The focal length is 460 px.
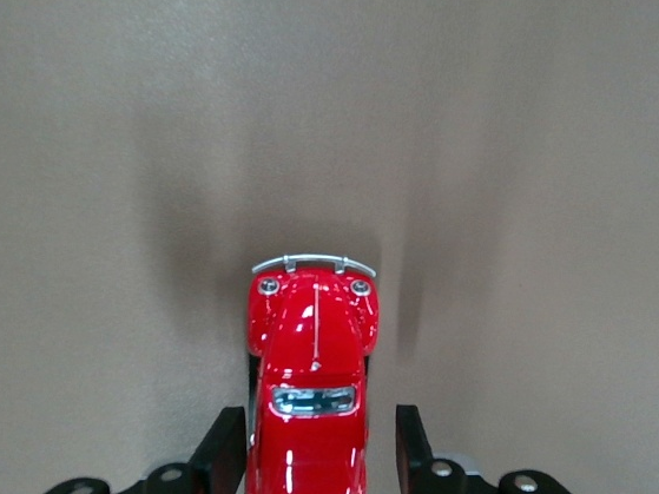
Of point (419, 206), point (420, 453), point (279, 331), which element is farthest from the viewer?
point (419, 206)

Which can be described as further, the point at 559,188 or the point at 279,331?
the point at 559,188

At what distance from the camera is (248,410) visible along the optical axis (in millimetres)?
172

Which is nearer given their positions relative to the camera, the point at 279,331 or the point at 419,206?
the point at 279,331

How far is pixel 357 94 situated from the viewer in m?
0.158

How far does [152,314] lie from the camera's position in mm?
164

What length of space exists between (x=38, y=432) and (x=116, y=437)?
26mm

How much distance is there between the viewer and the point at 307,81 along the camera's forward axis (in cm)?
15.5

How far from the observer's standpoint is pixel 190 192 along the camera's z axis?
158mm

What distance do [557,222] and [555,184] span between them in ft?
0.049

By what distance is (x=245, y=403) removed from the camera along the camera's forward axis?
174 millimetres

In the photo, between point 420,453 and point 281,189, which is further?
point 281,189

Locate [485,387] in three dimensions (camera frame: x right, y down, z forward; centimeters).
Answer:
(6.5, 5.8, 18.6)

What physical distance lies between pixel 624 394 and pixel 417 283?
11.3 cm

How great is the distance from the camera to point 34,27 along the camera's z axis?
0.143 meters

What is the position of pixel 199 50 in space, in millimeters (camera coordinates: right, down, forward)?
(-42, -63, 150)

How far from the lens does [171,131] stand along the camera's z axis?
0.503 ft

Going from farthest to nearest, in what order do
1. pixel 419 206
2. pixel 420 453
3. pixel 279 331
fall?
pixel 419 206
pixel 279 331
pixel 420 453

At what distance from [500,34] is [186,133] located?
11.4 cm

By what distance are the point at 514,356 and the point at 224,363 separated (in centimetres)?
11.6

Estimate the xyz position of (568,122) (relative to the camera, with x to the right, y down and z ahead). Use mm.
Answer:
(91, -47, 169)

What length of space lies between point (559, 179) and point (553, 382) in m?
0.086

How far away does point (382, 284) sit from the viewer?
0.172 metres
